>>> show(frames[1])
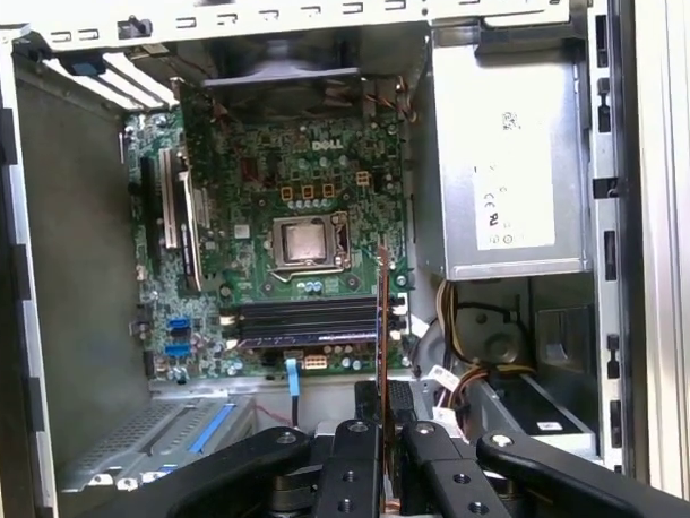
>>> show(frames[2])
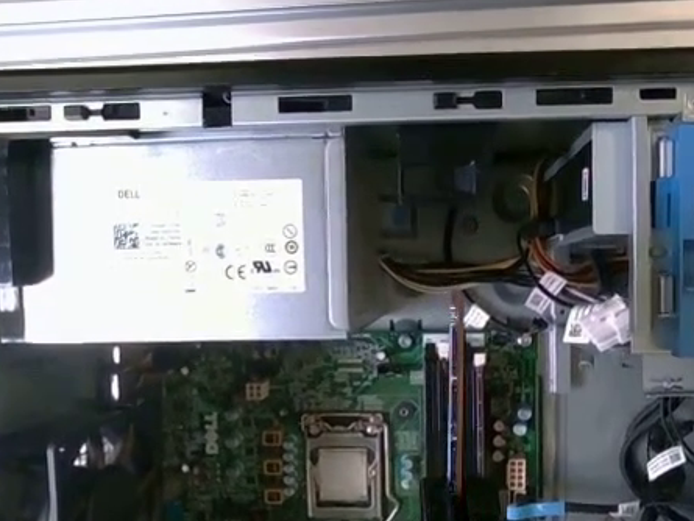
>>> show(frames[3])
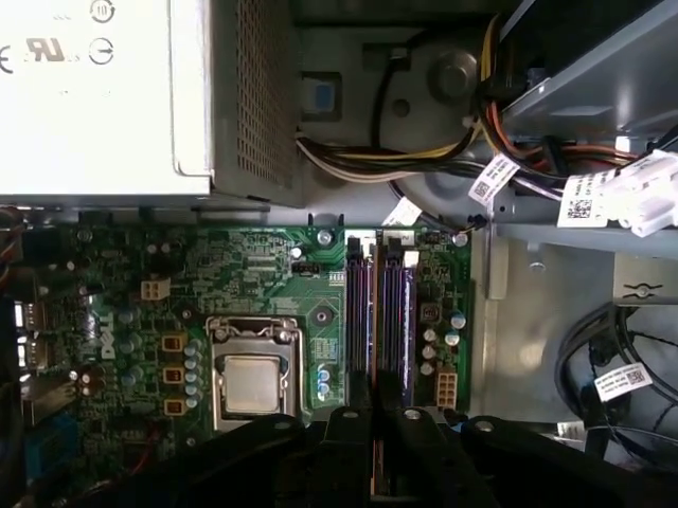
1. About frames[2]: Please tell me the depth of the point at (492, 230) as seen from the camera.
37.6 cm
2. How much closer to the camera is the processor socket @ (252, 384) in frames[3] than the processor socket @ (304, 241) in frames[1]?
16.1 cm
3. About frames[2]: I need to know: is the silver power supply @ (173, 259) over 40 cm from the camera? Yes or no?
no
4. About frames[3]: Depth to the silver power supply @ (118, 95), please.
8.1 cm
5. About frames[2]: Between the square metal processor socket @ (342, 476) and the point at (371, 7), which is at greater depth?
the square metal processor socket @ (342, 476)
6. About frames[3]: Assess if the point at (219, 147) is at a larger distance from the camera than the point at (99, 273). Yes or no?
no
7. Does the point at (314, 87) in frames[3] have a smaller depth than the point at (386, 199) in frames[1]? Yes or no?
yes
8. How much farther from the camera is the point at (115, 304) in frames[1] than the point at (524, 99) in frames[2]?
15.2 cm
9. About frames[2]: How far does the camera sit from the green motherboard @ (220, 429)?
38.9 cm
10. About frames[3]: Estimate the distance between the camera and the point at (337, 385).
23.1 cm
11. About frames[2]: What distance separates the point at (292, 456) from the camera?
37.6 cm
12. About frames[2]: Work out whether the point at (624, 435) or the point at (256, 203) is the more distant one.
the point at (624, 435)
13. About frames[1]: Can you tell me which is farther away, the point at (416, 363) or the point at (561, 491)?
the point at (416, 363)
